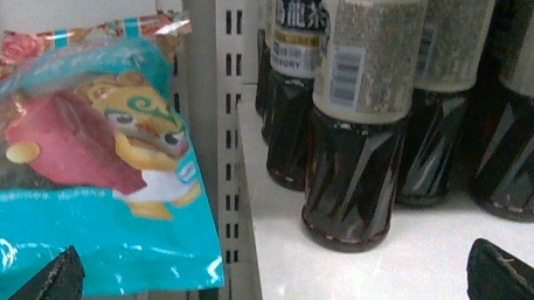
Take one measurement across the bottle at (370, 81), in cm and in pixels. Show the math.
True size ≈ 5.7 cm
Edge pixels: (316, 76), (412, 86)
Size in pixels = √((412 − 316)² + (86 − 76)²) = 97 px
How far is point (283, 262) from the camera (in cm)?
32.9
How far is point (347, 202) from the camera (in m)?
0.314
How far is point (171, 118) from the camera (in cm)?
33.3
